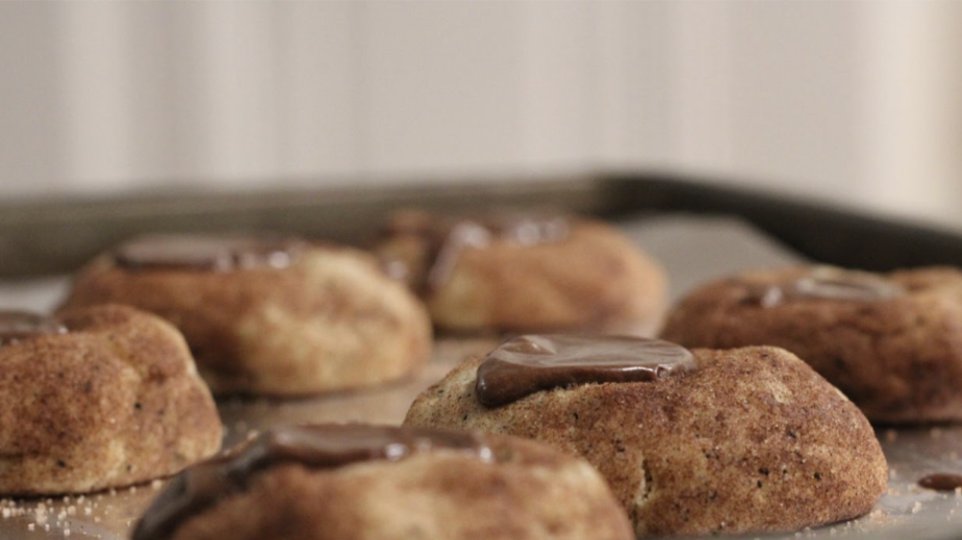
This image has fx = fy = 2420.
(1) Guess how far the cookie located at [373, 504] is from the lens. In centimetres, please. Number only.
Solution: 29.4
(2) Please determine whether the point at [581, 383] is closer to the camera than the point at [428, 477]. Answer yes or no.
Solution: No.
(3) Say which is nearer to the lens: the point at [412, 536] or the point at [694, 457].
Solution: point at [412, 536]
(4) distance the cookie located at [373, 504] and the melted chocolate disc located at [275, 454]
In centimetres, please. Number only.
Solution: 1.8
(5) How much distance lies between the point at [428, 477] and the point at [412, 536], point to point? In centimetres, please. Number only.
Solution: 1.1
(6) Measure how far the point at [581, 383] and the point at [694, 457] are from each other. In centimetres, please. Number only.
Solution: 2.2
